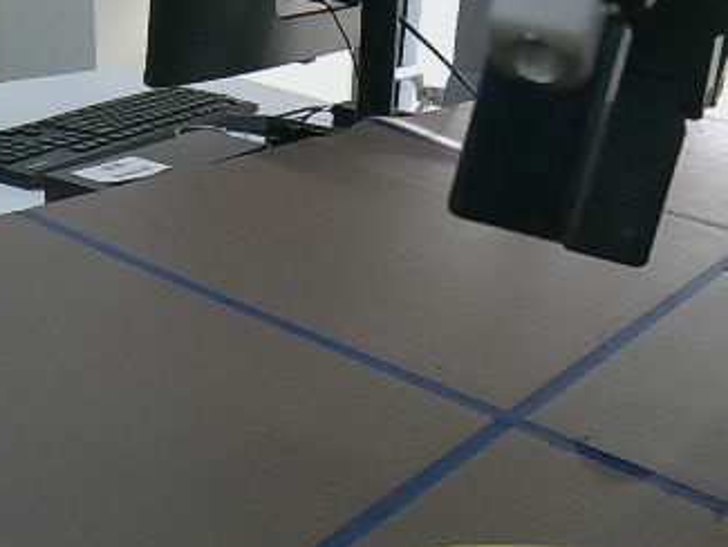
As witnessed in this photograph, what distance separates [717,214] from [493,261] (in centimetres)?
25.2

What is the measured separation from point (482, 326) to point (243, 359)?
152 millimetres

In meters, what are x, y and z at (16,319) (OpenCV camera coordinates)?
(-0.193, 0.026, 0.586)

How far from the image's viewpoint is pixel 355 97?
1.232 metres

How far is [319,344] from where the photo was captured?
1.926 ft

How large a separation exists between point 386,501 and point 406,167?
1.670 ft

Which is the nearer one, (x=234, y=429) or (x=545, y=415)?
(x=234, y=429)

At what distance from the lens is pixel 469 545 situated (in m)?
0.421

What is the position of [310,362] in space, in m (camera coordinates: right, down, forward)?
(-0.029, 0.048, 0.564)

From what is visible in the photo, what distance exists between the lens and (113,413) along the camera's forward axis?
1.638ft

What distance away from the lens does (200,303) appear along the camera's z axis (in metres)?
0.624

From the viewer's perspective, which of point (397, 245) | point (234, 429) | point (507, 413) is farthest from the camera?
point (397, 245)

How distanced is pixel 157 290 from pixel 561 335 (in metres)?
0.245

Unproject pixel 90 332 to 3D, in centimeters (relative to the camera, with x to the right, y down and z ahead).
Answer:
(-15.0, 3.3, 57.8)

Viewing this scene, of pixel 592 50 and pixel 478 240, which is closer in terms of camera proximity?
pixel 592 50

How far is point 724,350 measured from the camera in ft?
2.043

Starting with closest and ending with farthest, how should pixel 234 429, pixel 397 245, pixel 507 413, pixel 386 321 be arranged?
pixel 234 429, pixel 507 413, pixel 386 321, pixel 397 245

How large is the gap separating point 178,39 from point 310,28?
0.727 ft

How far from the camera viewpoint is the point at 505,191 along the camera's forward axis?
0.539ft

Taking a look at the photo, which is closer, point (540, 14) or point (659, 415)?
point (540, 14)

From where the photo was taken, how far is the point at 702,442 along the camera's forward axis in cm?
51.6

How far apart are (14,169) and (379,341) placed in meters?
0.608

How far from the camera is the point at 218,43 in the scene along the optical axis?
1.006 metres
